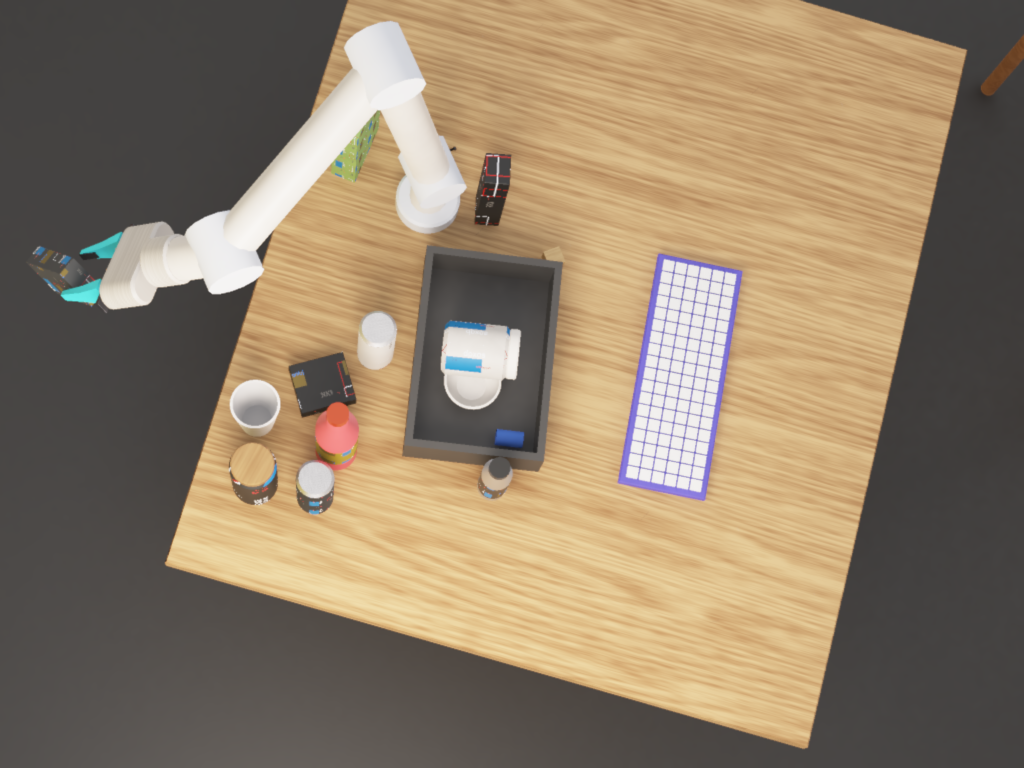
Please report the distance between the lens and the box @ (59, 270).

approx. 2.53 metres

Let me know the depth of the cylinder @ (509, 438).

approx. 2.84 metres

I'm wondering how far the jar @ (480, 350) is from the cylinder @ (509, 438).

approx. 0.15 metres

Distance between the box @ (59, 270) and the surface at (507, 317) please

approx. 0.69 metres

What's the camera's distance to the jar @ (480, 350)?

approx. 2.78 metres

For the surface at (507, 317) and the surface at (867, 713), whose distance to the camera is larger?

the surface at (867, 713)

As seen in the photo, which lies farther from the camera: the surface at (953, 570) or the keyboard @ (680, 377)?

the surface at (953, 570)

